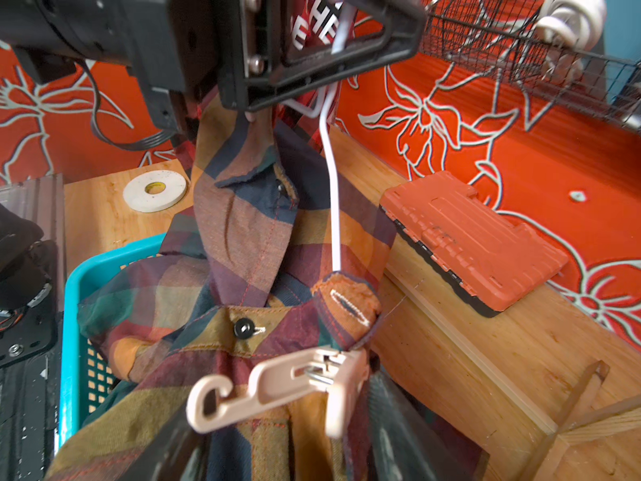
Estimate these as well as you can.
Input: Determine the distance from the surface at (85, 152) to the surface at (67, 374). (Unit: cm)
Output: Around 53.8 centimeters
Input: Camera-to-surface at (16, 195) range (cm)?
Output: Around 48.4 centimeters
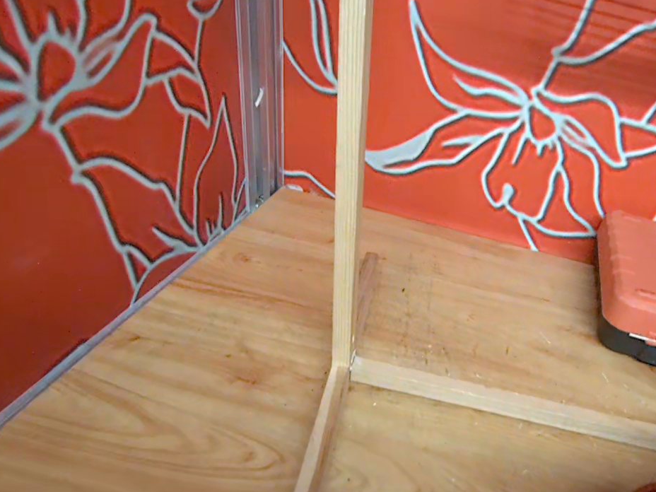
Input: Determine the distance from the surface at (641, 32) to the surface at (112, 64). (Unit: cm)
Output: Around 46.7 centimeters
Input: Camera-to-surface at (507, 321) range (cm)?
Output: Around 41.2 centimeters
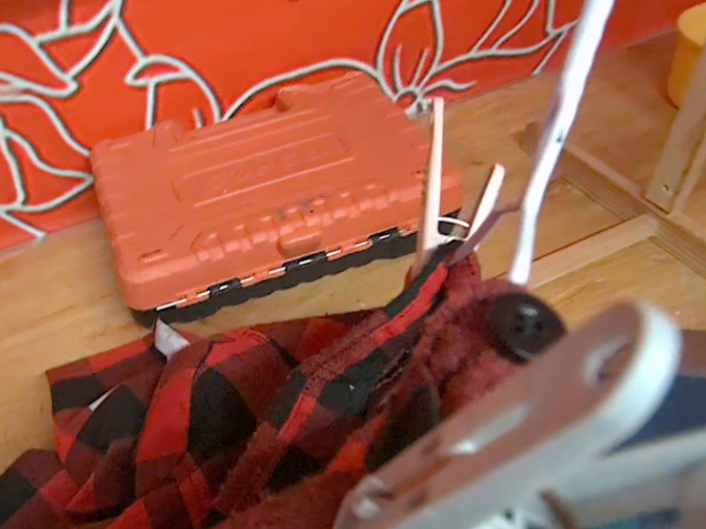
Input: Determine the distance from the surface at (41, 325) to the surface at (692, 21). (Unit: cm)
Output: Around 61.6 centimeters
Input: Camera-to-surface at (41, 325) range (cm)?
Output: Around 46.7 centimeters
